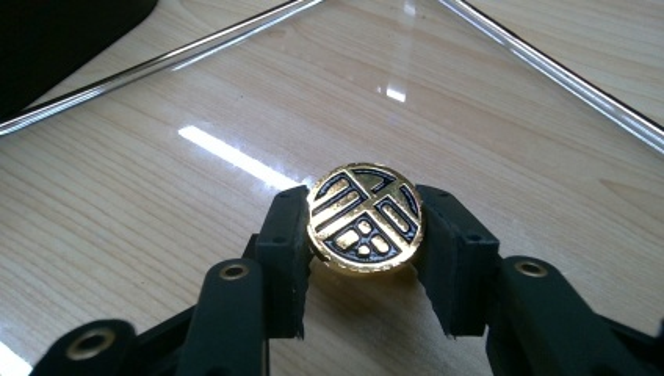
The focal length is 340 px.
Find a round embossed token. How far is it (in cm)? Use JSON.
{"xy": [364, 218], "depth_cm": 8.8}
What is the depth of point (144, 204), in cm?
12.5
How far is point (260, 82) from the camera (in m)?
0.155
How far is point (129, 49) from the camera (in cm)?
16.6
